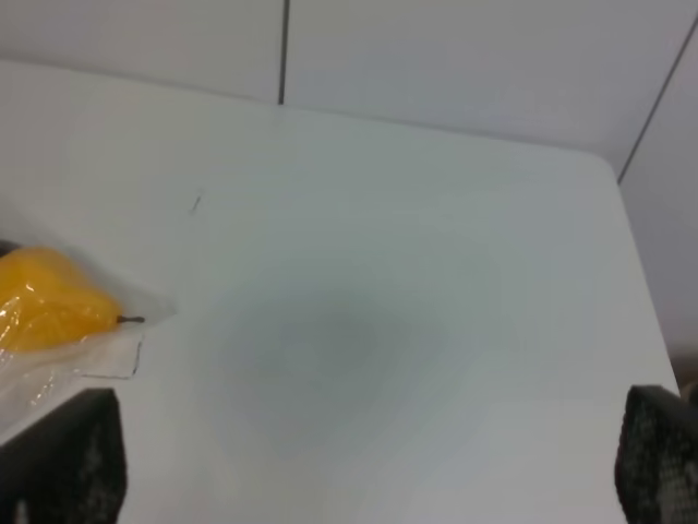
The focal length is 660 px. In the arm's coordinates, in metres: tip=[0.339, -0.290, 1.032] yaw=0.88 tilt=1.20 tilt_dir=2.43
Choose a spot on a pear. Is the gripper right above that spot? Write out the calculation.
Pear: at (49, 311)
Where the gripper would land: below the image
Gap right in the image ≈ -0.192 m
Gap up in the image ≈ 0.258 m
Image right, in the arm's axes = (cos(yaw), sin(yaw)) = (cos(0.88), sin(0.88)) = (0.637, 0.771)
Image up, in the arm's axes = (-sin(yaw), cos(yaw)) = (-0.771, 0.637)
Move = gap right × image right + gap up × image up = -0.192 × (0.637, 0.771) + 0.258 × (-0.771, 0.637) = (-0.321, 0.016) m
New position = tip + move = (0.339, -0.290) + (-0.321, 0.016) = (0.018, -0.274) m
Distance to move = √((-0.321)² + 0.016²) = 0.321 m
Lined up (within 0.02 m)? 0.321 ≥ 0.02, so no
